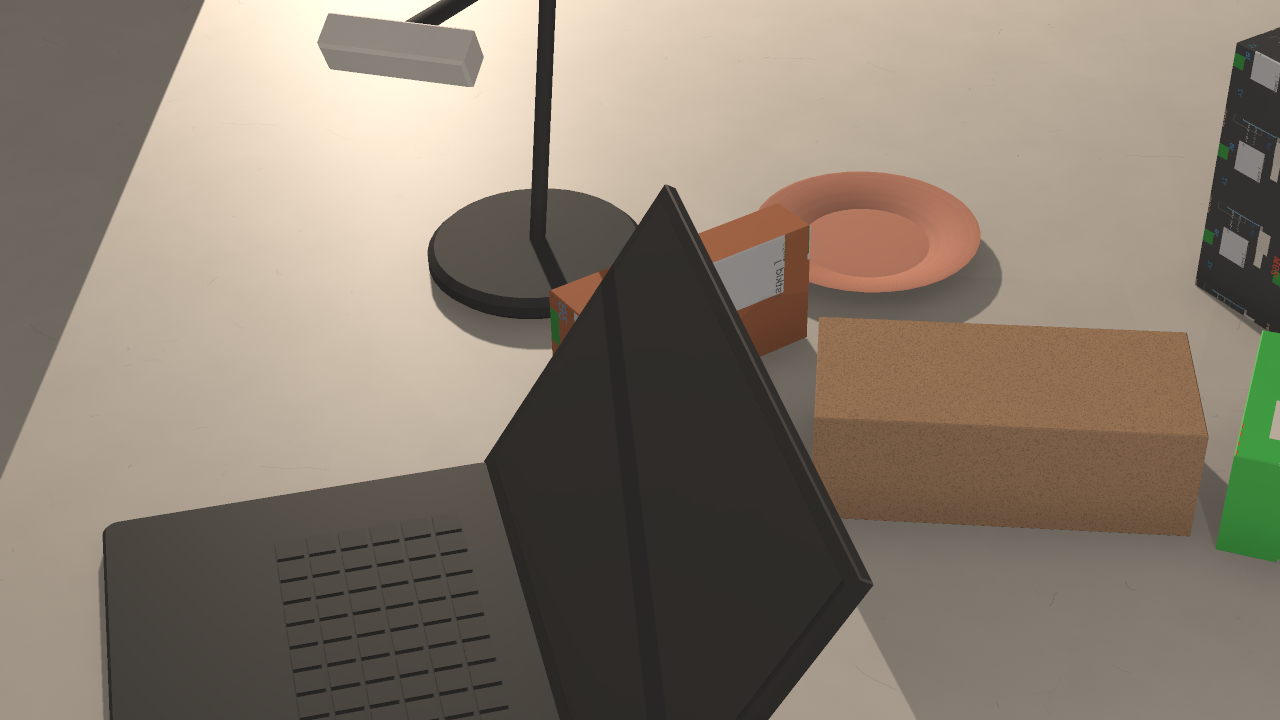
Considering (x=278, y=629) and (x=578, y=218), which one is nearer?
(x=278, y=629)

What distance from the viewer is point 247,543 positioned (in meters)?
1.208

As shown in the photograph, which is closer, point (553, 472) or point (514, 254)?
point (553, 472)

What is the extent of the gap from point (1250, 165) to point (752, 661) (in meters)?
0.600

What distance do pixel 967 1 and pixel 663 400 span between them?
838mm

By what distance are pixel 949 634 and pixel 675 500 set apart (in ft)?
0.663

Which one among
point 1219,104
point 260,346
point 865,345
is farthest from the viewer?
point 1219,104

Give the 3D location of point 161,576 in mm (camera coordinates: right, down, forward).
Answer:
(-282, 127, 1185)

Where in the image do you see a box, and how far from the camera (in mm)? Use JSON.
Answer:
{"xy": [1009, 425], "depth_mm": 1182}

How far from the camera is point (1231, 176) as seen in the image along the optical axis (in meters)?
1.368

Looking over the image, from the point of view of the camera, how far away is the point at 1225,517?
1.190 metres

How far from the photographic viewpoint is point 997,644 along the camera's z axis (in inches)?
45.03

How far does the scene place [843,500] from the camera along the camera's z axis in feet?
4.021

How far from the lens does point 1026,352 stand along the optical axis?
1241mm

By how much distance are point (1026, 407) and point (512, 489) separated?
0.312 m

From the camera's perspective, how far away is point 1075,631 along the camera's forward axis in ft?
3.777

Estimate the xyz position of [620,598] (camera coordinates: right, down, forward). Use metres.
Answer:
(-0.010, 0.127, 1.072)

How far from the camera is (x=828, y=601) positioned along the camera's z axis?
0.916m
